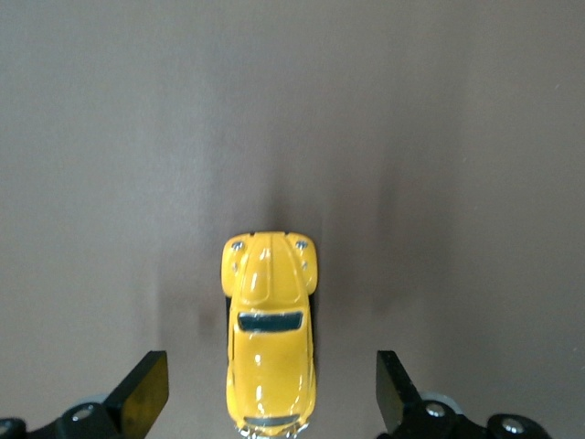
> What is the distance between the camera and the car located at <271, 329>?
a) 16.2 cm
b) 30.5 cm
a
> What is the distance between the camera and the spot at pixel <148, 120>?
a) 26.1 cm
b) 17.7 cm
b
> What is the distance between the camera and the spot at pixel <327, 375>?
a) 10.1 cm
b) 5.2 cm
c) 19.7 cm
c
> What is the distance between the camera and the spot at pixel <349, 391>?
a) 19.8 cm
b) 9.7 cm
a
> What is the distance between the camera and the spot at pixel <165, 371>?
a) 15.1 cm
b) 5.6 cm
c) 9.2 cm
a
